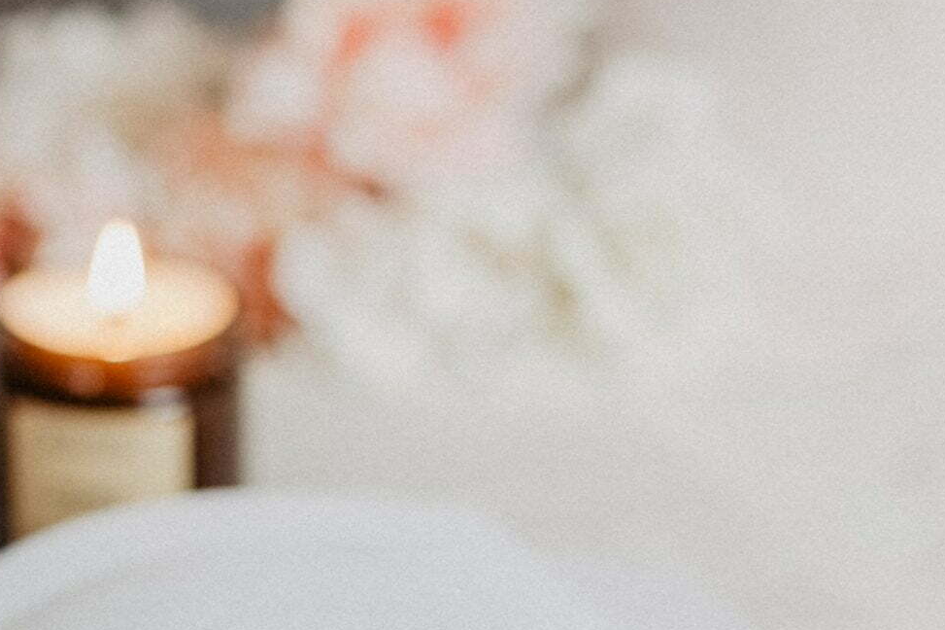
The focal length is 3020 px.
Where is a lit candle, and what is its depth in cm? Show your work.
Pixel: (111, 384)
Opposite edges: (19, 537), (188, 262)
Span in the image = √((188 − 19)² + (537 − 262)²) = 323 px
Physical span ≈ 8.3 cm
Distance from the camera = focal length × physical span / span in the image = 3020 × 8.3 / 323 = 77.6 cm
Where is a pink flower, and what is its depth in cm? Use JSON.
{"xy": [412, 23], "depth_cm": 96.3}
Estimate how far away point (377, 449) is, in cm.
91.3
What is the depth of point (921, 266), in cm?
95.9
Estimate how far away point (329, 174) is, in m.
0.98
